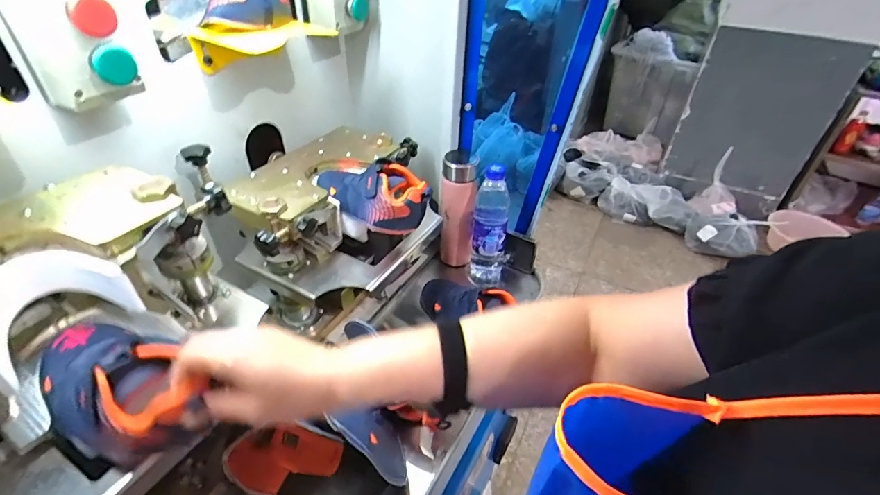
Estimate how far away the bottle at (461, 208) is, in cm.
81.4
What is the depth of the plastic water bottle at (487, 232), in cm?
78.5
